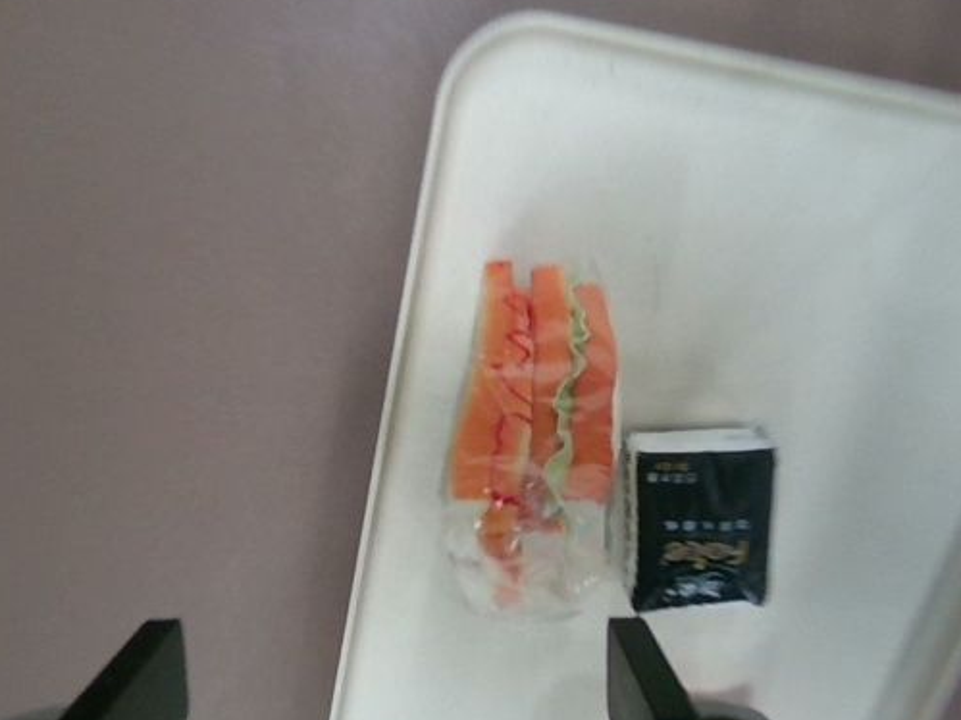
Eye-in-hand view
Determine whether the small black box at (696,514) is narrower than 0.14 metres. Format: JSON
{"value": true}
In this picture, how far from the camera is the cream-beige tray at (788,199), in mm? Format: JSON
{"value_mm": 271}
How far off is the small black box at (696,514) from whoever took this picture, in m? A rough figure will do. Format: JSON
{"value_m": 0.28}
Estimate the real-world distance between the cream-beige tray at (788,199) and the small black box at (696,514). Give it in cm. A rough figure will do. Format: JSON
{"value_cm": 12}
